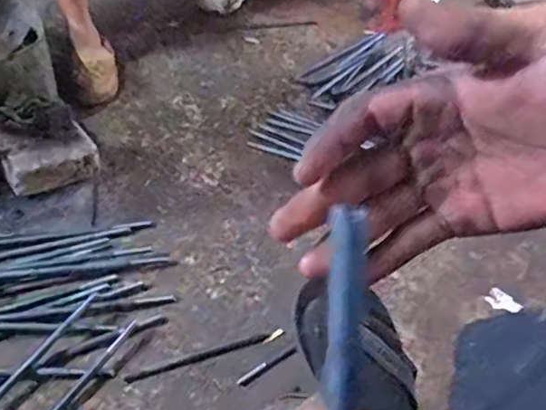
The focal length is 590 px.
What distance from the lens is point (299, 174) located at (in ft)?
0.860

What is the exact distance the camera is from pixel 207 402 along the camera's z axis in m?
0.991

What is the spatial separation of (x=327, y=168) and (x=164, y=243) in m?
0.995

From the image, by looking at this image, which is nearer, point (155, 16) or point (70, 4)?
point (70, 4)

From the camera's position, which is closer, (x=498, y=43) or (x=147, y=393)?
(x=498, y=43)

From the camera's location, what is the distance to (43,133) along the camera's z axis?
1.325 meters

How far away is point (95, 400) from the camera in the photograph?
0.994 metres

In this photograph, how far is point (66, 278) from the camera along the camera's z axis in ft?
3.750

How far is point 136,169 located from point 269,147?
12.99 inches

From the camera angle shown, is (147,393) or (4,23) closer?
(147,393)

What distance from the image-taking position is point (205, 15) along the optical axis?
6.104ft

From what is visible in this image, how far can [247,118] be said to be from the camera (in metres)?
1.545

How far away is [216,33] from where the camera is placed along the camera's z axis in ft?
5.968

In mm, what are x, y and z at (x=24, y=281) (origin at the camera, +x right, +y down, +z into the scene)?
(-482, 149, 1126)

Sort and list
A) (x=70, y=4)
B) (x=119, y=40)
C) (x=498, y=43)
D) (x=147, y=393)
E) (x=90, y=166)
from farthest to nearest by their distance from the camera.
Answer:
(x=119, y=40), (x=70, y=4), (x=90, y=166), (x=147, y=393), (x=498, y=43)

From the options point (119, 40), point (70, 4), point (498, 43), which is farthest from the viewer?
point (119, 40)

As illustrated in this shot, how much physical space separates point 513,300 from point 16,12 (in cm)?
132.8

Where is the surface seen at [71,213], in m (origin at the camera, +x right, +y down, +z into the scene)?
(-0.438, 0.018, 1.276)

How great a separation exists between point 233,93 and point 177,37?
0.340 meters

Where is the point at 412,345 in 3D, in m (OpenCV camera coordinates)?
(0.256, 0.258, 1.089)

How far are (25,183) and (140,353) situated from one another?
0.486 meters

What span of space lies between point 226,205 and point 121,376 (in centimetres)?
46.6

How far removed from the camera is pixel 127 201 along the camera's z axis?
1.318 meters
